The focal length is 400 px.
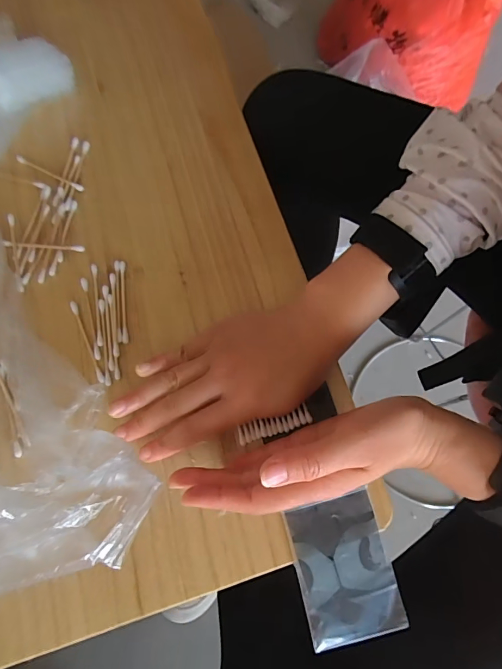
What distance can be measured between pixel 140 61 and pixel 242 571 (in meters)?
0.482

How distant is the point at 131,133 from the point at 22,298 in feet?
0.629

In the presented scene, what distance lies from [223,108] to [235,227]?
0.130 m

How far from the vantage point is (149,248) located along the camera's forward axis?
0.350m

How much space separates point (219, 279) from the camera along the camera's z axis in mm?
341

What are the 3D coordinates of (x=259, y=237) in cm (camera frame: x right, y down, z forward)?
(0.8, -8.4, 35.5)

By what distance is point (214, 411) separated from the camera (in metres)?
0.266

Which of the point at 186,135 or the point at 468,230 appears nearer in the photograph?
the point at 468,230

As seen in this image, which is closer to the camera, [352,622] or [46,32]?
[352,622]

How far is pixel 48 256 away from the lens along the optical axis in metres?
0.344

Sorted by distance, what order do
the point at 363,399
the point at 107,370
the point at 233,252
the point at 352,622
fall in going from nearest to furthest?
the point at 352,622 < the point at 107,370 < the point at 233,252 < the point at 363,399

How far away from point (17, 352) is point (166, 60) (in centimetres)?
33.5

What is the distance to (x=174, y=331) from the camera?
32.2cm

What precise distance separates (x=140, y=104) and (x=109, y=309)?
8.87 inches

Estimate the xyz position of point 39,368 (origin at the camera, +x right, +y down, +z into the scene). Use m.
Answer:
(-0.161, 0.026, 0.308)

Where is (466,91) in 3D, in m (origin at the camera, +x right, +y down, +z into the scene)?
(0.566, -0.637, 1.079)

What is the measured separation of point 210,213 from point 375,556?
0.999 feet

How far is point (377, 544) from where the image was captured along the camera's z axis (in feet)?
0.900

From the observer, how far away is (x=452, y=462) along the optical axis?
23.3cm

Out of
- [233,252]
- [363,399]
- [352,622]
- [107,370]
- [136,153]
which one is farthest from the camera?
[363,399]

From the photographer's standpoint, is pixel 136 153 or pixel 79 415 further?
pixel 136 153

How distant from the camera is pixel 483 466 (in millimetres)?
228

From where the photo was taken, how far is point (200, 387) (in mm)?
272
